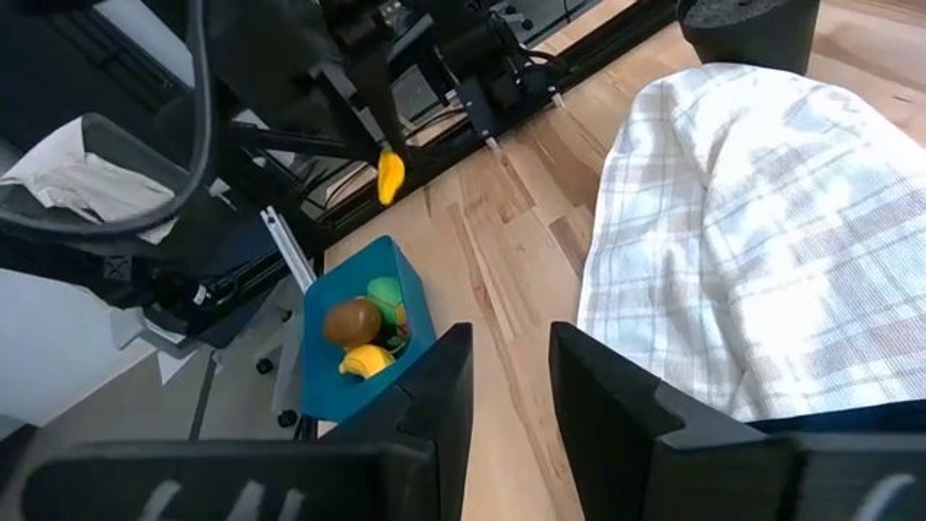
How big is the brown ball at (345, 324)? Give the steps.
Physical size ≈ 6.1 cm
Opposite edges: (324, 330), (381, 316)
Size in pixels = √((381 - 324)² + (330 - 316)²) = 59 px
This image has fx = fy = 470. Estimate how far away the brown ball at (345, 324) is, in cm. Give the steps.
Depth = focal length × physical size / size in pixels = 470 × 6.1 / 59 = 48.6 cm
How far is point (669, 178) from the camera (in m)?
0.45
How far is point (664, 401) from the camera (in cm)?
6.7
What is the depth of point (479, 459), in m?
0.38
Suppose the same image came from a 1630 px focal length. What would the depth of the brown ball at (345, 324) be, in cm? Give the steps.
Depth = focal length × physical size / size in pixels = 1630 × 6.1 / 59 = 168.5 cm
